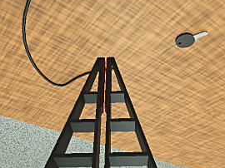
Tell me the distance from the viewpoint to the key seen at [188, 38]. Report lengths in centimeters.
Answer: 32.2
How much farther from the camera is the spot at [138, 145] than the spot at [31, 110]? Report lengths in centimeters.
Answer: 14.7
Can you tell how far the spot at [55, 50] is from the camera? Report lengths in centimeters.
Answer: 34.6
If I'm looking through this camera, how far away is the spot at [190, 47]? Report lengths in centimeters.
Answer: 34.1
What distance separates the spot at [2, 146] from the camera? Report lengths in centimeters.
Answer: 237.0
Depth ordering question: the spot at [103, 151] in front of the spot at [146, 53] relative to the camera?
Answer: nope
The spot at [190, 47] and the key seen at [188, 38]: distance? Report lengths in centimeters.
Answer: 2.2
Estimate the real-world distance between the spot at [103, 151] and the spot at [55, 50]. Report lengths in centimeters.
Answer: 226.4
